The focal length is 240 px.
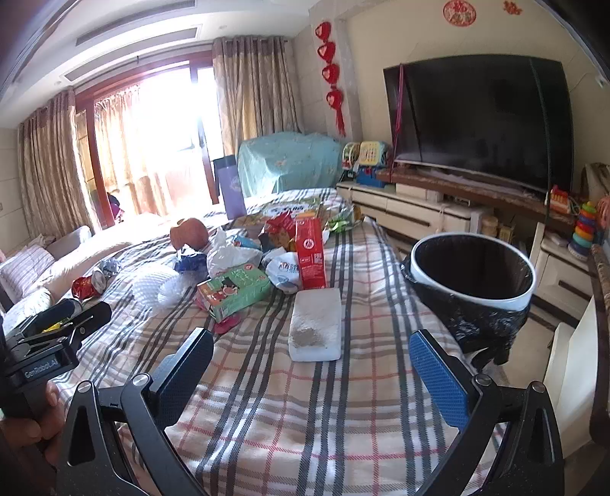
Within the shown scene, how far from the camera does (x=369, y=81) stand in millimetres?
1508

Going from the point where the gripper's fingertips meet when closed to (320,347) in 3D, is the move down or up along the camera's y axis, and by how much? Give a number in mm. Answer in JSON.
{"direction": "down", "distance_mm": 39}

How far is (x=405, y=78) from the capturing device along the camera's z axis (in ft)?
3.477

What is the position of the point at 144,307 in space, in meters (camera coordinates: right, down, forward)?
(-0.281, 0.077, 0.322)

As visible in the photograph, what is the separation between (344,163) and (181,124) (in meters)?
2.488

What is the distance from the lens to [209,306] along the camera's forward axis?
26.8 centimetres

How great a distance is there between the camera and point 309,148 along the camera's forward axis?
1.887 metres

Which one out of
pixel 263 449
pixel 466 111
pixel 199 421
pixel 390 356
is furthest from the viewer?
pixel 466 111

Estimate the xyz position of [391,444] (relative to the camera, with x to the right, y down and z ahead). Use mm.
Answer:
(61, 136, 128)

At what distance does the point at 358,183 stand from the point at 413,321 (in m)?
1.676

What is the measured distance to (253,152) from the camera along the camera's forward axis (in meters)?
2.058

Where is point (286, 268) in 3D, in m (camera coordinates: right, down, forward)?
(-0.029, 0.008, 0.288)

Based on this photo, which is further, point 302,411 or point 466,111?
point 466,111

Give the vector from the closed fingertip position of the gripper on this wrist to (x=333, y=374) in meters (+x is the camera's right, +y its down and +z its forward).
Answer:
(0.020, 0.067, 0.070)

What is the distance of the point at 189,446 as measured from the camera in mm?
130

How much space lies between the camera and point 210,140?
221.8cm

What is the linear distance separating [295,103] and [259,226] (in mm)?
2657

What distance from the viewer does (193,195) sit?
10.126 ft

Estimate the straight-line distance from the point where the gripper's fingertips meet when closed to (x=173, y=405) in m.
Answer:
0.085

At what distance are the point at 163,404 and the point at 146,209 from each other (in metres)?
4.079

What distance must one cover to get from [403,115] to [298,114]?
5.485 feet

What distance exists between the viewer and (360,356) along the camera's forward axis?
8.37 inches

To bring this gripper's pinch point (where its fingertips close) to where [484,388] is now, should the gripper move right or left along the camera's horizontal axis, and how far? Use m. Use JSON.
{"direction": "right", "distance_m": 0.056}

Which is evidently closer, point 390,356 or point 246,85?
point 390,356

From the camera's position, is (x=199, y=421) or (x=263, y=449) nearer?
(x=263, y=449)

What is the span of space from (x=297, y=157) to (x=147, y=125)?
268.9cm

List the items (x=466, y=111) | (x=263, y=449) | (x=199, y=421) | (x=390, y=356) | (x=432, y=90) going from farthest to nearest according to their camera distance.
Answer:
(x=432, y=90)
(x=466, y=111)
(x=390, y=356)
(x=199, y=421)
(x=263, y=449)
